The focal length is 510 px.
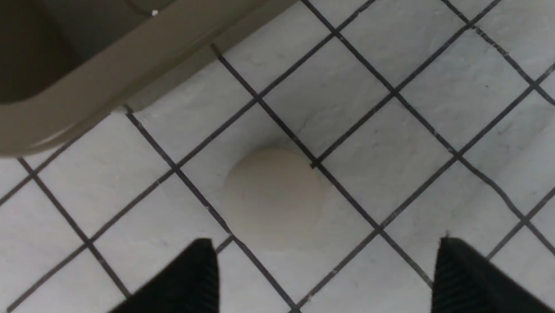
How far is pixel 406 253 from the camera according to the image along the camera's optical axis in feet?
0.701

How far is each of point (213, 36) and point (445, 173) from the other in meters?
0.122

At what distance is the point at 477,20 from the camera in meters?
0.235

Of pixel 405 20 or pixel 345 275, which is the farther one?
pixel 405 20

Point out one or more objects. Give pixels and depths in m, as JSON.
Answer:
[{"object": "white table tennis ball", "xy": [273, 195], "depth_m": 0.221}, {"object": "olive-brown box", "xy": [61, 112], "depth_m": 0.145}]

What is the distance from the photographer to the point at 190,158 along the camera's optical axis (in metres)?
0.231

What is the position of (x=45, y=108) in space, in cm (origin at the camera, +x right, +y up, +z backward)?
(-6.3, 1.3, -14.6)

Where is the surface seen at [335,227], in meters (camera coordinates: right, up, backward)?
(0.025, -0.030, -0.219)

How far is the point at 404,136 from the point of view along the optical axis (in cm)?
22.5

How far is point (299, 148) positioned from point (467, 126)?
75 millimetres

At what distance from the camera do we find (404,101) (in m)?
0.229

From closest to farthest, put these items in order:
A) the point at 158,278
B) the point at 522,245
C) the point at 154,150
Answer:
the point at 158,278 → the point at 522,245 → the point at 154,150

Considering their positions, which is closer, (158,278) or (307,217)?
(158,278)

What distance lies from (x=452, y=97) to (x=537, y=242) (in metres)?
0.072

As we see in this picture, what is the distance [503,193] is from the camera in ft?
0.705

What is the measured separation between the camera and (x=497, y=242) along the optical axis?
212 millimetres

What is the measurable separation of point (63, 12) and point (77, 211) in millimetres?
92

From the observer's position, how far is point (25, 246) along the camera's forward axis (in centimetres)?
22.8
